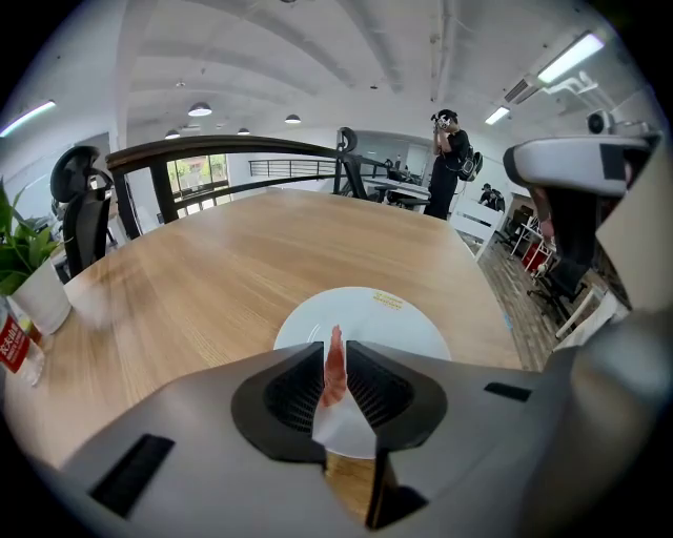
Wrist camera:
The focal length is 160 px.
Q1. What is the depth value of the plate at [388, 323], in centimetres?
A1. 14.6 cm.

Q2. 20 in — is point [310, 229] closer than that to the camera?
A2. Yes.

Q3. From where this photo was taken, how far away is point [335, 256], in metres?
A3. 0.258 m.

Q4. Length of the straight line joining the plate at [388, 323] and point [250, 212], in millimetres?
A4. 453 mm.

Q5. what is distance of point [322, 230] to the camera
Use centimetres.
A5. 34.1 cm.

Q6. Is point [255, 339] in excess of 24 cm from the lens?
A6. No.

